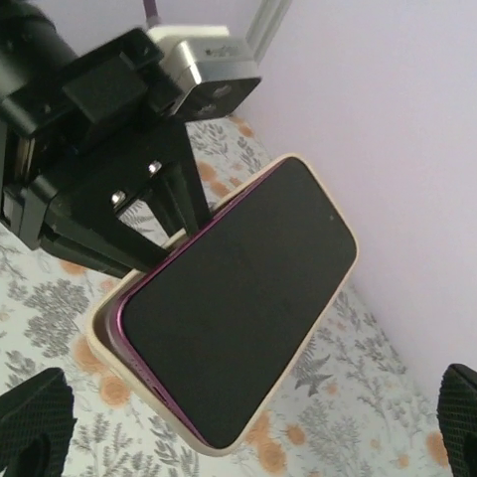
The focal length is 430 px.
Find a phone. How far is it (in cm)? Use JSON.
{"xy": [213, 322], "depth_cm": 17.0}
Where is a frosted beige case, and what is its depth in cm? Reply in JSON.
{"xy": [104, 353], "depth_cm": 15.8}
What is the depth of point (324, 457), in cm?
46.0
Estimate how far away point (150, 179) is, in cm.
17.4
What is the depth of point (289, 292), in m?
0.20
